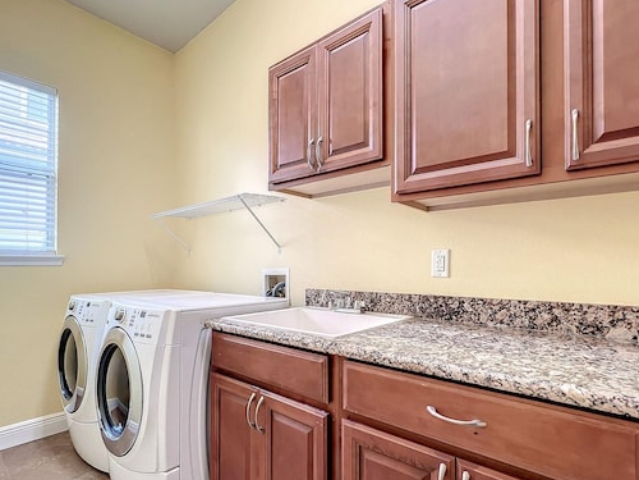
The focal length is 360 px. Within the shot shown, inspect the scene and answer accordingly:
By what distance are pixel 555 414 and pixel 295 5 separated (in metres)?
2.33

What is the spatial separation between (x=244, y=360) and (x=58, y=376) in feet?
6.07

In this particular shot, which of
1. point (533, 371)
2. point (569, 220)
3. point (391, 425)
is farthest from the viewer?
point (569, 220)

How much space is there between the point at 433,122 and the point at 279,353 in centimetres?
93

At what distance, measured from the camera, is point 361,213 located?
178 cm

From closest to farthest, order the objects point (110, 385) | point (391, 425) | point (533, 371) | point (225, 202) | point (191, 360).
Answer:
point (533, 371) → point (391, 425) → point (191, 360) → point (110, 385) → point (225, 202)

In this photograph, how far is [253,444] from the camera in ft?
4.21

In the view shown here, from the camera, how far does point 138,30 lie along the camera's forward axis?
9.54ft

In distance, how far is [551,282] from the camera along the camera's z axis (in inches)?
48.1

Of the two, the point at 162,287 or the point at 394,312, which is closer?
the point at 394,312

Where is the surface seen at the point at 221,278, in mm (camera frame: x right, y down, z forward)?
(-696, 282, 2602)

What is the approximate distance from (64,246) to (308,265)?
5.78 ft

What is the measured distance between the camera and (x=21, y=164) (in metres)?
2.40

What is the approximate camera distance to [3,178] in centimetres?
234

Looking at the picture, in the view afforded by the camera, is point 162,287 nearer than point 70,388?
No

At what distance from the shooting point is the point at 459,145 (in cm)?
115

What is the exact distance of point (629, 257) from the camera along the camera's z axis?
3.57 feet

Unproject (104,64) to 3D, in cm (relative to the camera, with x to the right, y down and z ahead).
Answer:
(-159, -128, 281)

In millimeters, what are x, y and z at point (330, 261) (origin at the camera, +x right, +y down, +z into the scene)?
(60, 120, 1905)

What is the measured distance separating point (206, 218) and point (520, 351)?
2.36 metres

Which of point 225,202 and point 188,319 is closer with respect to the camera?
point 188,319

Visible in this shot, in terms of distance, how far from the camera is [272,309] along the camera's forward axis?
1.92 m

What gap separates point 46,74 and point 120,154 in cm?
63
